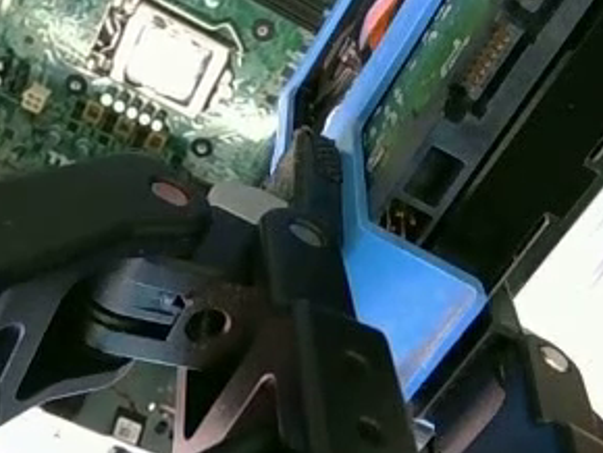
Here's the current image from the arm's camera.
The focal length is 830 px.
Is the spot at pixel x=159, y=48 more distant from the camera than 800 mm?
No
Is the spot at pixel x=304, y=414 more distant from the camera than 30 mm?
Yes
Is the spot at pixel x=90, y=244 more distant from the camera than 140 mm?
No
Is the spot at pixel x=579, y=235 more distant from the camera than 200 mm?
Yes
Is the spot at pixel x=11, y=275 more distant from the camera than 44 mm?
Yes
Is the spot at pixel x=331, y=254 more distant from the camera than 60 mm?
Yes
